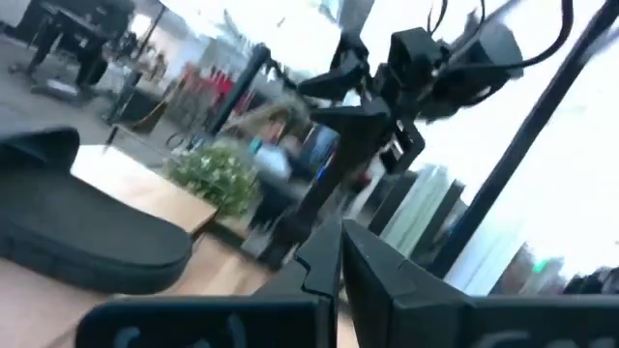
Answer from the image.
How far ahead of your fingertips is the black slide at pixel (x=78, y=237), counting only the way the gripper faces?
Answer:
81 mm
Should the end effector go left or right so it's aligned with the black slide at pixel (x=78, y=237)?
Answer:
left
